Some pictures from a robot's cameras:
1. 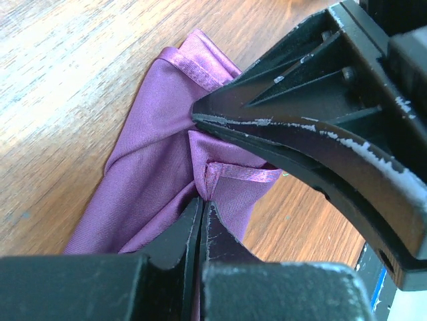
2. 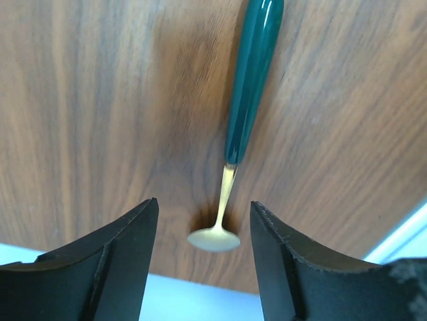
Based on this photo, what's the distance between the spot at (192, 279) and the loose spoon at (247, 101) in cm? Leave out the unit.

18.6

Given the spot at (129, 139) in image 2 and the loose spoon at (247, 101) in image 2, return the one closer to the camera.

loose spoon at (247, 101) in image 2

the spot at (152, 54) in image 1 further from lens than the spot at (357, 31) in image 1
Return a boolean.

true

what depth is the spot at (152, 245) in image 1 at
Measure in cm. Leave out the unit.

8.4

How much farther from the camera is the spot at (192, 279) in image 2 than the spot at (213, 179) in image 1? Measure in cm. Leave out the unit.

9.8

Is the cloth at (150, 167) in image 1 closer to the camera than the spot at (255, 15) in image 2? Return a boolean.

false

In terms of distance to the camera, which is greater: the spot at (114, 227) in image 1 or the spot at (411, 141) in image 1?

spot at (114, 227) in image 1

